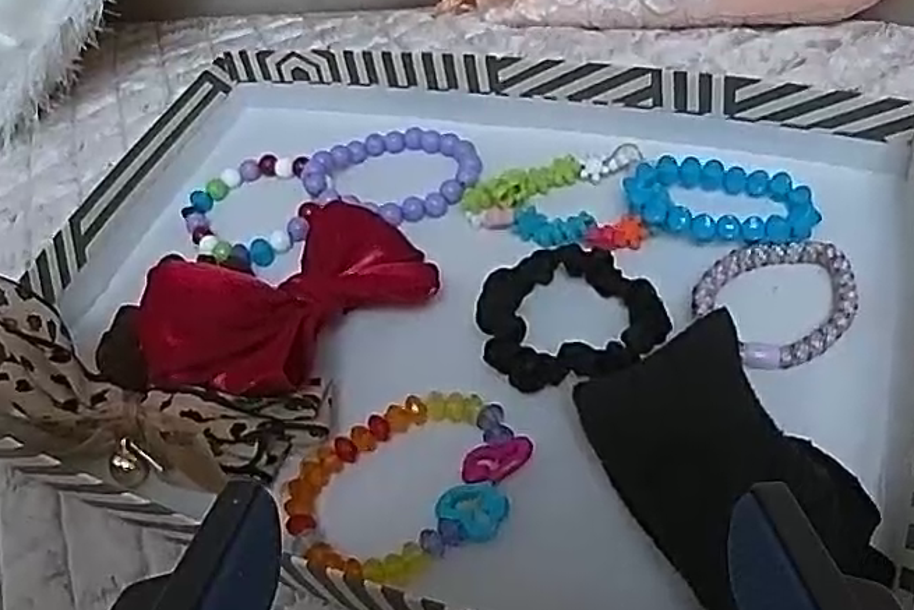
If the red bow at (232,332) swapped spots with whatever lies at the centre of the frame, would the centre item head right or left?
(A) left
(B) right
(A) left
If I exchange the positions of the red bow and the black scrunchie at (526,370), which way does the black scrunchie travel in this photo, right or left?
(A) left
(B) right
(A) left
